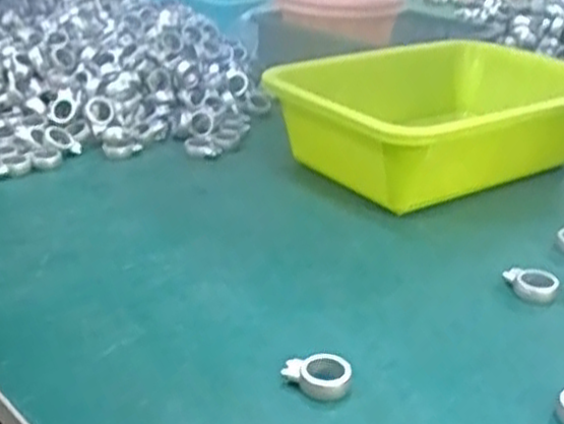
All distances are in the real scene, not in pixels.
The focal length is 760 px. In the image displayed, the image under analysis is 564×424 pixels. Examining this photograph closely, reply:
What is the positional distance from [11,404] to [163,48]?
1.639ft

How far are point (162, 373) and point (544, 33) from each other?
0.746 metres

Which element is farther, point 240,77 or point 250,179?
point 240,77

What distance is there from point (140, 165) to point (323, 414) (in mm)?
348

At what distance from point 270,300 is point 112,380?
0.363 feet

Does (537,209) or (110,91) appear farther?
(110,91)

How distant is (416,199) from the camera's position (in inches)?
22.24

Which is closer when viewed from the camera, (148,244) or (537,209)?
(148,244)

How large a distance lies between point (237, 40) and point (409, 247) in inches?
18.86

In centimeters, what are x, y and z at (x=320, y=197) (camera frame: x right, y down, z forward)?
(3.1, -1.1, 60.4)

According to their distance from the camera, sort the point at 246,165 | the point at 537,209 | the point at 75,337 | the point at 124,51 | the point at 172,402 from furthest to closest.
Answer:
the point at 124,51 → the point at 246,165 → the point at 537,209 → the point at 75,337 → the point at 172,402

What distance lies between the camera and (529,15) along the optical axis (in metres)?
0.955

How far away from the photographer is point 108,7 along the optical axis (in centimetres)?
98.0

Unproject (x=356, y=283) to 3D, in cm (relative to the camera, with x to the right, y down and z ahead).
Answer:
(4.7, 4.5, 47.7)

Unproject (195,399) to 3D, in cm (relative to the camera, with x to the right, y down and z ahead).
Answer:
(-4.2, 9.2, 36.9)

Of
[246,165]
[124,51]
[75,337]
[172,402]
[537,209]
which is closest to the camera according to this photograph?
[172,402]

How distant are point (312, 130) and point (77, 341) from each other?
0.285m

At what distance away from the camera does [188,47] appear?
801 mm

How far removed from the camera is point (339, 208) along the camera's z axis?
586 millimetres

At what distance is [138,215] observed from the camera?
56.7cm

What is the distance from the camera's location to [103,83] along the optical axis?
2.334ft

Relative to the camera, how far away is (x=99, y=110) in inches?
26.89

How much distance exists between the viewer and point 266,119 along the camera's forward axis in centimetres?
76.1
